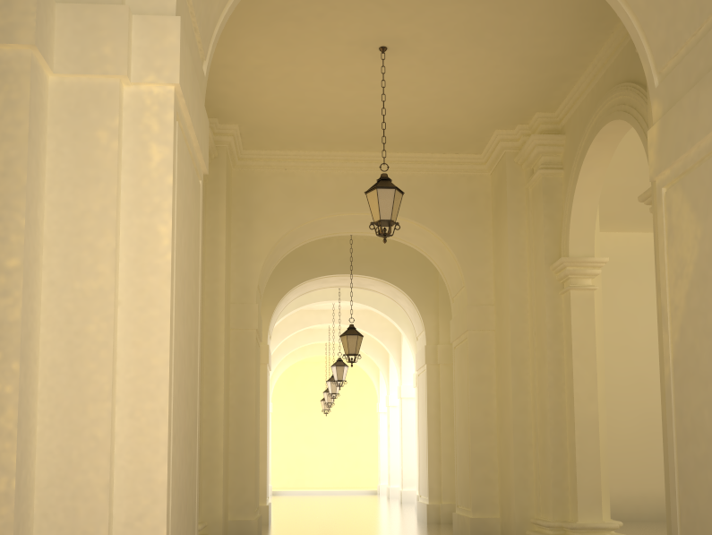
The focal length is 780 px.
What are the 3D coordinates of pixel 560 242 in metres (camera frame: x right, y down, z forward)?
(3.06, -0.36, 11.98)

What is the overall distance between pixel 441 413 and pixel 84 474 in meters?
13.8

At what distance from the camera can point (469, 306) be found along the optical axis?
44.1ft

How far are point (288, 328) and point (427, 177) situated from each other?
13821 mm

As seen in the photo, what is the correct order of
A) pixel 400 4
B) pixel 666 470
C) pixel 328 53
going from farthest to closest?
pixel 328 53 > pixel 400 4 > pixel 666 470

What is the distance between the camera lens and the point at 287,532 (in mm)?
14604

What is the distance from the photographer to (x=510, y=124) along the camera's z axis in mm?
12761

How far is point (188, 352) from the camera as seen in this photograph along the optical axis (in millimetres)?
5256

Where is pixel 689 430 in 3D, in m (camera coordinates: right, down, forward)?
(2.44, 1.19, 5.66)

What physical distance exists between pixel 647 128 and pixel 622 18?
261cm

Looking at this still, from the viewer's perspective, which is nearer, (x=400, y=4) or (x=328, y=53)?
(x=400, y=4)

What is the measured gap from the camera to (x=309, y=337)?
30.7 meters

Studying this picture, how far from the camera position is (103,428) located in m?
4.27

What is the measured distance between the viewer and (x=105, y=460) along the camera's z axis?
4227mm

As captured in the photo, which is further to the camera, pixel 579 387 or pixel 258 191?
pixel 258 191

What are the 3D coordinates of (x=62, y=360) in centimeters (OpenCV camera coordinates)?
(-164, 52, 435)

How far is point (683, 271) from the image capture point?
19.4ft

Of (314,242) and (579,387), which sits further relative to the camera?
(314,242)

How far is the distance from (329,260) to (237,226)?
486 centimetres

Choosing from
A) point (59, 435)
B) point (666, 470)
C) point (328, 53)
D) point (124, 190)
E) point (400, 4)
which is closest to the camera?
point (59, 435)

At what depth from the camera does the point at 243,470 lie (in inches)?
493

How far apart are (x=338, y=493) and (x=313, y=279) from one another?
18.0m

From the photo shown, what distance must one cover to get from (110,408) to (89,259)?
0.86 m
